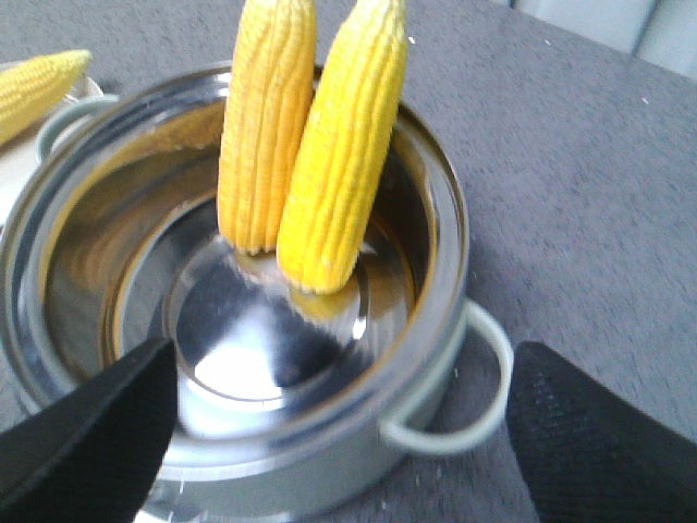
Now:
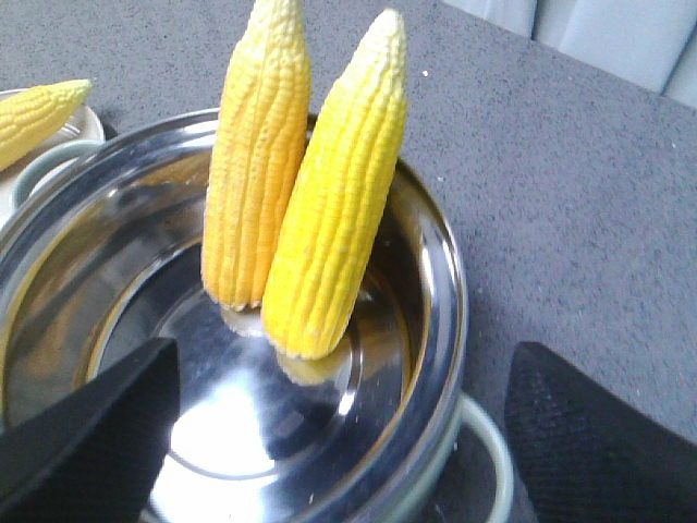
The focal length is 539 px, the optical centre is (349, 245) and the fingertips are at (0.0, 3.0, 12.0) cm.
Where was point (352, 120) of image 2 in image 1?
[359, 59]
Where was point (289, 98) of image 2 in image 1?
[299, 43]
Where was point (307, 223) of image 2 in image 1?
[319, 160]
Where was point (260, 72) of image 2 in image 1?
[273, 18]
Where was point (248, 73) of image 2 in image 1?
[262, 20]
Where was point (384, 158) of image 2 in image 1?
[389, 96]
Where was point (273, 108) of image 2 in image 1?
[285, 53]
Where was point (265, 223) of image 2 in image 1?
[278, 166]
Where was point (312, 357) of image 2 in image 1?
[324, 291]
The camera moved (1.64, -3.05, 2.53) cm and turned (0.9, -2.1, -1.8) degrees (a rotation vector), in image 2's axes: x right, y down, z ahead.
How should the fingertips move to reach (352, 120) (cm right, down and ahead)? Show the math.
In image 1: (359, 59)
Lens distortion: small
Corrected for the turn = (359, 59) rotated by (-0.9, 2.1, 1.8) degrees = (384, 69)
Disparity in y = 69 - 120 = -51 px
Pixels from centre = 69 - 245 = -176 px
Depth = (focal length · move down - pixels from centre · move ahead) / disparity = (539 · (-3.05) - (-176) · 2.53) / (-51) = (-1643.95 - (-445.28)) / (-51) = -1198.67 / (-51) = 23.5 cm
Right of the camera = (x - centre x) · depth / focal length = (352 - 349) · 23.5 / 539 = 0.1 cm
Down from the camera = (y - centre y) · depth / focal length = (120 - 245) · 23.5 / 539 = -5.4 cm
Offset = (right, down, depth) - fingertips = (0.1, -5.4, 23.5) - (0.0, 3.0, 12.0) = (0.1, -8.4, 11.5) cm
If I closed now, would that point be between the fingertips? no
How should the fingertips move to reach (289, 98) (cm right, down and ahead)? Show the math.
In image 1: (299, 43)
Lens distortion: small
Corrected for the turn = (299, 43) rotated by (-0.9, 2.1, 1.8) degrees = (325, 52)
Disparity in y = 52 - 98 = -46 px
Pixels from centre = 52 - 245 = -193 px
Depth = (focal length · move down - pixels from centre · move ahead) / disparity = (539 · (-3.05) - (-193) · 2.53) / (-46) = (-1643.95 - (-488.29)) / (-46) = -1155.66 / (-46) = 25.1 cm
Right of the camera = (x - centre x) · depth / focal length = (289 - 349) · 25.1 / 539 = -2.8 cm
Down from the camera = (y - centre y) · depth / focal length = (98 - 245) · 25.1 / 539 = -6.8 cm
Offset = (right, down, depth) - fingertips = (-2.8, -6.8, 25.1) - (0.0, 3.0, 12.0) = (-2.8, -9.8, 13.1) cm
If I closed now, would that point be between the fingertips? no
